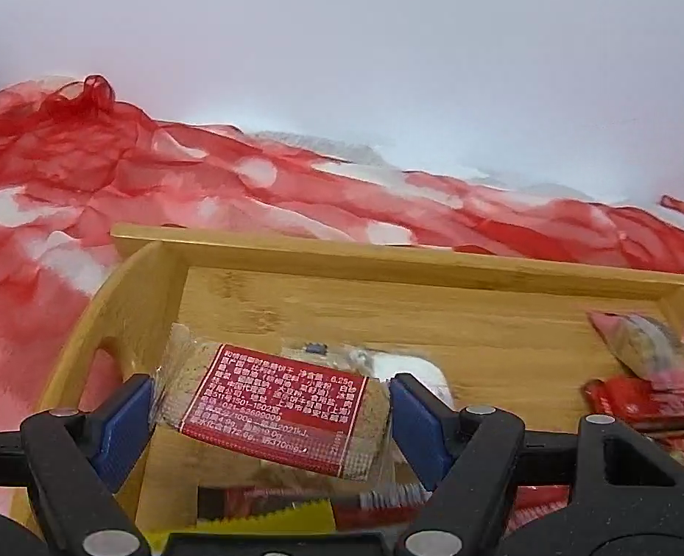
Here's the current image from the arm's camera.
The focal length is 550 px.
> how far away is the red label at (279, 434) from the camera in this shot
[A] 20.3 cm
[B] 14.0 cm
[B] 14.0 cm
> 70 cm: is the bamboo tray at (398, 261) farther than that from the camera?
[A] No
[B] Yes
[A] No
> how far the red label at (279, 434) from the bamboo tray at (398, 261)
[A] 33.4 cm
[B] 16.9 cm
[B] 16.9 cm
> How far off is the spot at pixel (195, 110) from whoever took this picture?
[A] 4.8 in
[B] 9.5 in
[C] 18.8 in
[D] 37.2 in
[C] 18.8 in
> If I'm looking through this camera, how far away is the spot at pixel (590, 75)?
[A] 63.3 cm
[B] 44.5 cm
[B] 44.5 cm
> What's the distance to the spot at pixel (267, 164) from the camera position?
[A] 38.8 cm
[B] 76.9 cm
[A] 38.8 cm
